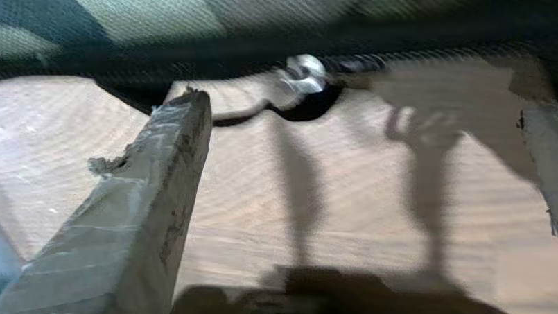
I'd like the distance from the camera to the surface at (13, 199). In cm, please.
about 46.3 cm

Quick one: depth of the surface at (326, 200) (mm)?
about 337 mm

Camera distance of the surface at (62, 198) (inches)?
about 17.3 in

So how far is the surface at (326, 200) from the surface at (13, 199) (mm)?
about 318 mm

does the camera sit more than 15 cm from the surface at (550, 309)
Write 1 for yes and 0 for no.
1

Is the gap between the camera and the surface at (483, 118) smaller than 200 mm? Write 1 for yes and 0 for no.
0

